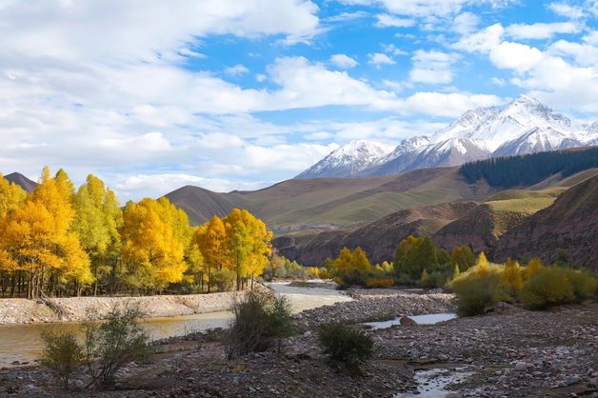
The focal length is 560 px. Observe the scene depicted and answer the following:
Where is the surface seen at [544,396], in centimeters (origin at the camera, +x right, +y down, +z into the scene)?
(697, 562, 1597)

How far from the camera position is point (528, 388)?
17.3 metres

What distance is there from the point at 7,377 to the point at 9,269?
27156 mm

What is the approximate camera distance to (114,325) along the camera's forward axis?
16456 mm

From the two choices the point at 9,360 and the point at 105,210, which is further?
the point at 105,210

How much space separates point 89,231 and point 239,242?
18727 millimetres

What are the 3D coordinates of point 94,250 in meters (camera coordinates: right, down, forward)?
(-18.78, 4.77, 51.44)

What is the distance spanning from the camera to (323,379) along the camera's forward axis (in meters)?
17.7

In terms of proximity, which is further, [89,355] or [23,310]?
[23,310]

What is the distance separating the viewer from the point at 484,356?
2462cm

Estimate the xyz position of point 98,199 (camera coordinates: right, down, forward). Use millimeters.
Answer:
(-19032, 50, 53122)

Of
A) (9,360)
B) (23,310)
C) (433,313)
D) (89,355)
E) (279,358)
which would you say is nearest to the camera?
(89,355)

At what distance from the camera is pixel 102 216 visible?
170 ft

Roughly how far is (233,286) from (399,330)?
40.0 metres

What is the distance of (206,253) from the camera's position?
64411 millimetres

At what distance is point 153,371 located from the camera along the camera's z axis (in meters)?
19.3

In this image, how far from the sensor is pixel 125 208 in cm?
5741

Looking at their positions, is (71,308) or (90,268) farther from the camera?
(90,268)

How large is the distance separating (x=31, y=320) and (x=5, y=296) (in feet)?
44.0

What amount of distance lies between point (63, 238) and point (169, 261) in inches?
471

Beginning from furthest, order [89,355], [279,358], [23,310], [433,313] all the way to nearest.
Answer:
[433,313], [23,310], [279,358], [89,355]

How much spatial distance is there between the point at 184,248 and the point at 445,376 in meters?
46.0

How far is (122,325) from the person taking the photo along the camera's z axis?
1655 centimetres
